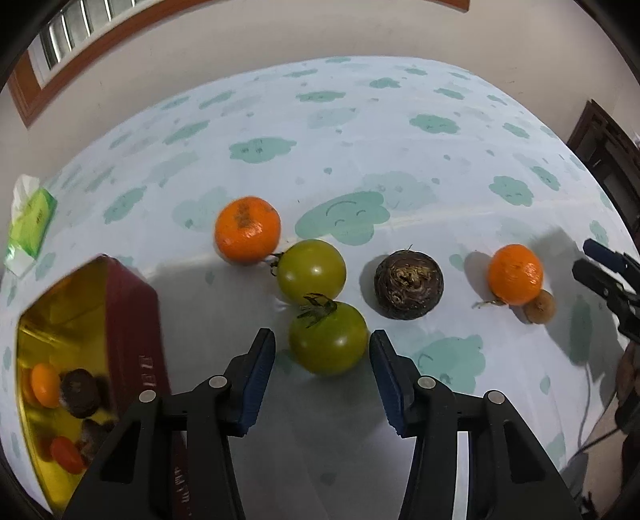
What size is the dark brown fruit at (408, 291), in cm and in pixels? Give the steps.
Real size ~ 3.8 cm
Endpoints: (408, 249), (408, 320)
Apparent size = 320 - 249 = 71 px
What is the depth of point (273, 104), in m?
0.263
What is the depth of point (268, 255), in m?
0.154
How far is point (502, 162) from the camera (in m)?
0.204
